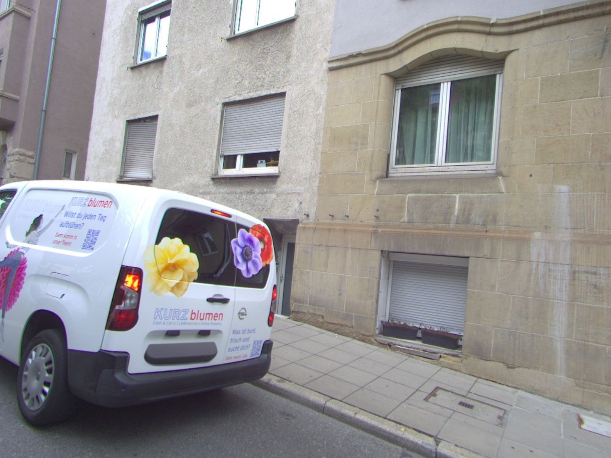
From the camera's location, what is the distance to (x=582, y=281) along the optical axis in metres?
4.58

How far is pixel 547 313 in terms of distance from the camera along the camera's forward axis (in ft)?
15.6

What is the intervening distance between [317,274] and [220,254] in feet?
9.26

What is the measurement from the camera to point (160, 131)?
10143 mm

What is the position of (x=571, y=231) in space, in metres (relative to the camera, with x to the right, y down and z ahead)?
(3.54, 0.03, 4.78)

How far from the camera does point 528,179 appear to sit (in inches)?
202

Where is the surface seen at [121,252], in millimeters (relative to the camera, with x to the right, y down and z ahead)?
(-1252, 159, 2662)

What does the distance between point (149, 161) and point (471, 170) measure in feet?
27.2

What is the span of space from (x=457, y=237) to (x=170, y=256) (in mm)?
4338

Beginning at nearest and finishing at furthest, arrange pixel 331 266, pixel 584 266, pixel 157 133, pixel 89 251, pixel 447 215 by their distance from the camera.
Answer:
1. pixel 89 251
2. pixel 584 266
3. pixel 447 215
4. pixel 331 266
5. pixel 157 133

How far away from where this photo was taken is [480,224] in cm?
544

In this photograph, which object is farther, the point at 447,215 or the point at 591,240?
the point at 447,215

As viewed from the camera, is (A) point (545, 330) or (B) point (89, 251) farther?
(A) point (545, 330)

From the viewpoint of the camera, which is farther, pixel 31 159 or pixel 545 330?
pixel 31 159

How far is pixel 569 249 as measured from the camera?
4.71 metres

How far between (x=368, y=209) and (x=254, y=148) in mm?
3158

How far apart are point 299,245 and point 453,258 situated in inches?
107

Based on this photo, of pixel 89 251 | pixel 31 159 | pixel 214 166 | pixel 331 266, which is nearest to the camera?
pixel 89 251

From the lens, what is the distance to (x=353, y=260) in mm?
6471

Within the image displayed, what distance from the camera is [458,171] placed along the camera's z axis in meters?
5.94

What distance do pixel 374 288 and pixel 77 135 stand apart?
1574 cm

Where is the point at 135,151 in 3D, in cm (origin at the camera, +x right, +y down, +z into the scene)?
(-470, -208, 1091)

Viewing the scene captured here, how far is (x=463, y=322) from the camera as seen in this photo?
5.71 m
